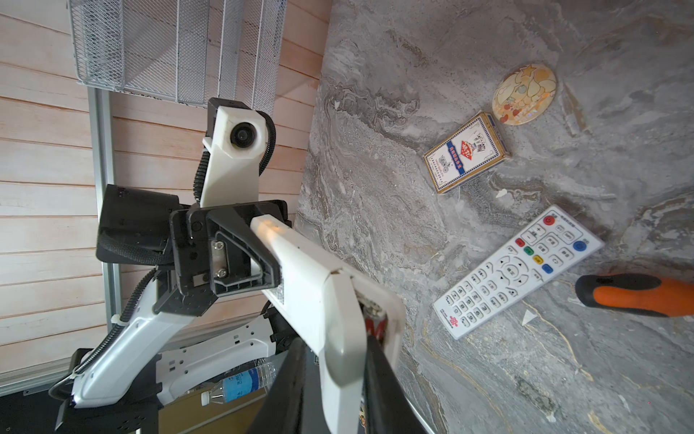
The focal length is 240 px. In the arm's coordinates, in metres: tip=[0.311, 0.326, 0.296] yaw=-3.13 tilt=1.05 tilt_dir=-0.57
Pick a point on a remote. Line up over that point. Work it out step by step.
Remote: pixel (515, 272)
Where the gripper would land: (328, 351)
Error right in the image ≈ -0.022 m (measured in the arm's xy plane; from this camera angle, the point appears right of the landing spot)
Error up in the image ≈ -0.005 m (measured in the arm's xy plane; from this camera angle, the point appears above the landing spot)
Image right, in the arm's axes = (cos(yaw), sin(yaw)) = (cos(-3.13), sin(-3.13)) = (-1.000, -0.012)
Image up, in the arm's axes = (-sin(yaw), cos(yaw)) = (0.012, -1.000)
Move = error right × image right + error up × image up = -0.022 × (-1.000, -0.012) + (-0.005) × (0.012, -1.000) = (0.022, 0.005) m
New position = tip + move = (0.311, 0.326) + (0.022, 0.005) = (0.333, 0.331) m
Distance to move = √(0.022² + 0.005²) = 0.023 m
Lined up to begin with (within 0.02 m)? 0.023 ≥ 0.02, so no
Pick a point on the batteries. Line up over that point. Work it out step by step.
Batteries: pixel (375, 324)
Where the gripper would land: (328, 351)
Error right in the image ≈ 0.008 m
Error up in the image ≈ 0.009 m
Image right, in the arm's axes = (cos(yaw), sin(yaw)) = (cos(-3.13), sin(-3.13)) = (-1.000, -0.012)
Image up, in the arm's axes = (-sin(yaw), cos(yaw)) = (0.012, -1.000)
Move = error right × image right + error up × image up = 0.008 × (-1.000, -0.012) + 0.009 × (0.012, -1.000) = (-0.008, -0.009) m
New position = tip + move = (0.311, 0.326) + (-0.008, -0.009) = (0.303, 0.317) m
Distance to move = √((-0.008)² + (-0.009)²) = 0.012 m
Lined up to begin with (within 0.02 m)? 0.012 < 0.02, so yes
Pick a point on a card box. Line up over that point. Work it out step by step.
Card box: pixel (465, 154)
Where the gripper would land: (328, 351)
Error right in the image ≈ -0.072 m (measured in the arm's xy plane; from this camera angle, the point appears right of the landing spot)
Error up in the image ≈ 0.125 m
Image right, in the arm's axes = (cos(yaw), sin(yaw)) = (cos(-3.13), sin(-3.13)) = (-1.000, -0.012)
Image up, in the arm's axes = (-sin(yaw), cos(yaw)) = (0.012, -1.000)
Move = error right × image right + error up × image up = -0.072 × (-1.000, -0.012) + 0.125 × (0.012, -1.000) = (0.073, -0.124) m
New position = tip + move = (0.311, 0.326) + (0.073, -0.124) = (0.384, 0.202) m
Distance to move = √(0.073² + (-0.124)²) = 0.144 m
Lined up to begin with (within 0.02 m)? 0.144 ≥ 0.02, so no
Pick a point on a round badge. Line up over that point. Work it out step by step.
Round badge: pixel (523, 92)
Where the gripper would land: (328, 351)
Error right in the image ≈ -0.014 m (measured in the arm's xy plane; from this camera angle, the point appears right of the landing spot)
Error up in the image ≈ 0.178 m
Image right, in the arm's axes = (cos(yaw), sin(yaw)) = (cos(-3.13), sin(-3.13)) = (-1.000, -0.012)
Image up, in the arm's axes = (-sin(yaw), cos(yaw)) = (0.012, -1.000)
Move = error right × image right + error up × image up = -0.014 × (-1.000, -0.012) + 0.178 × (0.012, -1.000) = (0.016, -0.178) m
New position = tip + move = (0.311, 0.326) + (0.016, -0.178) = (0.327, 0.148) m
Distance to move = √(0.016² + (-0.178)²) = 0.179 m
Lined up to begin with (within 0.02 m)? 0.179 ≥ 0.02, so no
